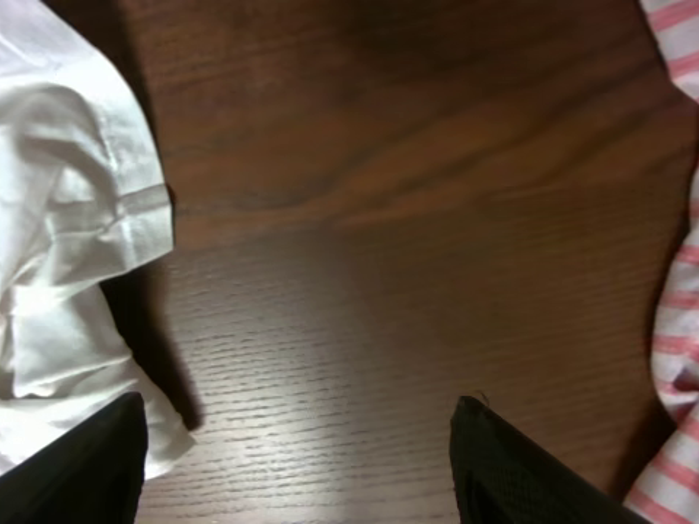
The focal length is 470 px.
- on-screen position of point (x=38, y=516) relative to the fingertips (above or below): below
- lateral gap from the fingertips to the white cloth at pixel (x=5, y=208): left by 0.14 m
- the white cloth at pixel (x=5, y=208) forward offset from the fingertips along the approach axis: 0.14 m
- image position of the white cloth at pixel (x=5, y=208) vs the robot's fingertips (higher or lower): higher
